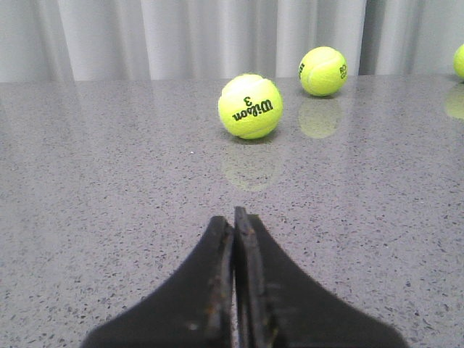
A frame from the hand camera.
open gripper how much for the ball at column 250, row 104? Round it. That'd be about 0.07 metres.
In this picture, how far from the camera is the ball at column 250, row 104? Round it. Its depth is about 0.36 metres.
